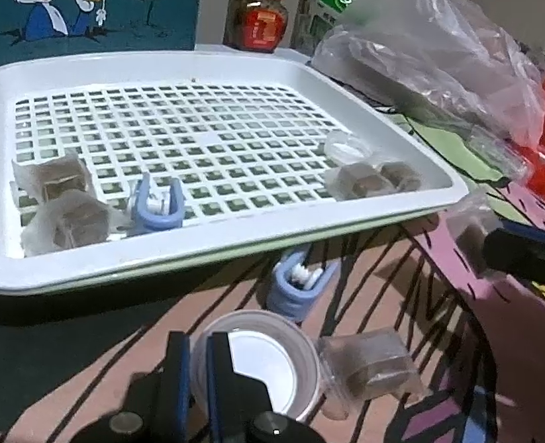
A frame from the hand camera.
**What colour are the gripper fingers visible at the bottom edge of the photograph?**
Black or very dark

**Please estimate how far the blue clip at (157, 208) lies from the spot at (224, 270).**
roughly 4.6 centimeters

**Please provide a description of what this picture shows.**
The picture shows a white rectangular basket with a grid-like base, with small clear-wrapped packets, blue clip-like pieces and round whitish objects in and around it, and a crumpled translucent plastic bag in the background.

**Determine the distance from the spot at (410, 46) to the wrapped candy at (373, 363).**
roughly 43.4 centimeters

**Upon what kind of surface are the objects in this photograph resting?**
The objects are resting on a surface with a colourful printed covering that includes dark lines.

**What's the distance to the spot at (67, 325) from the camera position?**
roughly 15.3 centimeters

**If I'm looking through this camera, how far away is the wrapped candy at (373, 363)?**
roughly 15.8 centimeters

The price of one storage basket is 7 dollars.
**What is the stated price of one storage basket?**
The stated price of one storage basket is 7 dollars.

